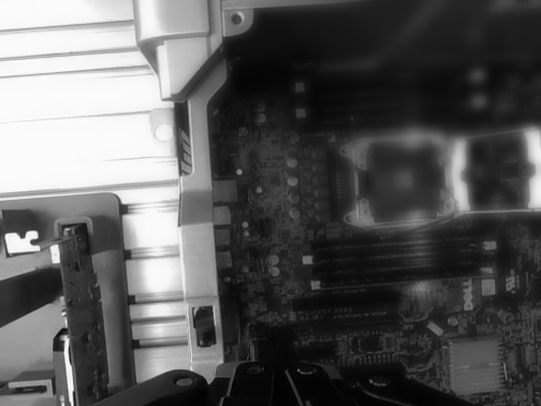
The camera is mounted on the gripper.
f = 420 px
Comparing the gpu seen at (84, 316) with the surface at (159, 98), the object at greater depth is the surface at (159, 98).
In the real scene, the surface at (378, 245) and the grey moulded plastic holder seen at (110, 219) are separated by 9.0 in, point to point.
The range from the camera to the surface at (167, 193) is 14.3 in.
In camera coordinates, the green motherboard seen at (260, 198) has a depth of 13.8 in.
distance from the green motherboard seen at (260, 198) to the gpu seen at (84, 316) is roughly 6.4 in
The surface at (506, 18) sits 10.7 in from the camera.
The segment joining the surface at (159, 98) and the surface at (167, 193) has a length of 3.2 in.
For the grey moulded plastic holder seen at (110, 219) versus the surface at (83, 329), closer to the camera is the surface at (83, 329).
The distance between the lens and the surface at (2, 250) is 12.3 in.
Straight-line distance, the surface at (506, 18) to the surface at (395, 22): 3.0 in.
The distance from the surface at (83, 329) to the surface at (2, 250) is 3.6 in.
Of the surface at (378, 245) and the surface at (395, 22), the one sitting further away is the surface at (378, 245).
